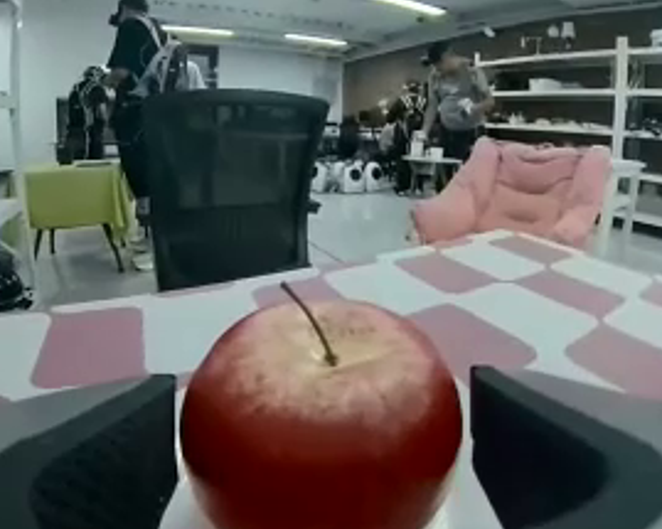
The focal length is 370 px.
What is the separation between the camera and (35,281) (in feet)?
4.637

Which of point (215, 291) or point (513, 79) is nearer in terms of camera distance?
point (215, 291)

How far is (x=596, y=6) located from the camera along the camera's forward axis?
125.16 inches

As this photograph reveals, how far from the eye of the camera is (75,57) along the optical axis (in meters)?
3.363

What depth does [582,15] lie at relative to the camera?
3.341 metres

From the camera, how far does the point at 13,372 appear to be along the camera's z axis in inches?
6.41

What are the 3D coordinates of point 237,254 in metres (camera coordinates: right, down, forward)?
(-0.275, -0.025, 1.079)

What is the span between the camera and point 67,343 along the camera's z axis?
19.6 cm

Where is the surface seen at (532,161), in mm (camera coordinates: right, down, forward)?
(906, -440, 1486)

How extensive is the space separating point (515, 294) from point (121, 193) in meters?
2.149

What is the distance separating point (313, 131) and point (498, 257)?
2.497ft

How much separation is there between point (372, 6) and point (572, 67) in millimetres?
2824

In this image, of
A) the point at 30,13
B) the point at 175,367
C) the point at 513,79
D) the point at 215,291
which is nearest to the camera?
the point at 175,367

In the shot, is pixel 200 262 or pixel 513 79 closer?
pixel 200 262

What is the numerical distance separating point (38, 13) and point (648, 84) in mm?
6946

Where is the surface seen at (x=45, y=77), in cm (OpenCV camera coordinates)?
(-330.4, -201.1, 327.9)

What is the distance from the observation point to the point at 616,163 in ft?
5.679

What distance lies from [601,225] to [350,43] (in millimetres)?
4659

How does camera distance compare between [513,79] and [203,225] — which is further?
[513,79]

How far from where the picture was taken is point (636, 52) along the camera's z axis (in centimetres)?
267.2

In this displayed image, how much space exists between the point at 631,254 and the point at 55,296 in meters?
4.035

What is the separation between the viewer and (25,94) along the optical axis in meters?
3.240

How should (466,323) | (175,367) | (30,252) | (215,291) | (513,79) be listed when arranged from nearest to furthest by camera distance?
(175,367) → (466,323) → (215,291) → (30,252) → (513,79)
